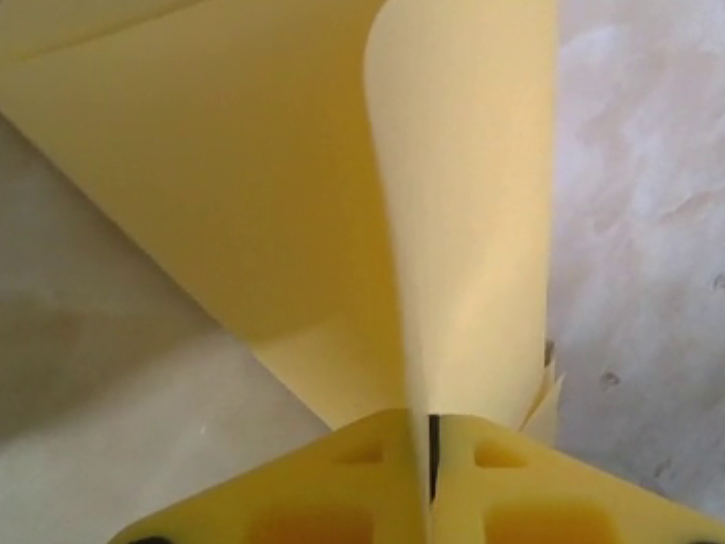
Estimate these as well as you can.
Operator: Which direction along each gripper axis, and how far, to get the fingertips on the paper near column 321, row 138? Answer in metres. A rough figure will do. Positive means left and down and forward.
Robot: (0.01, -0.04, 0.01)
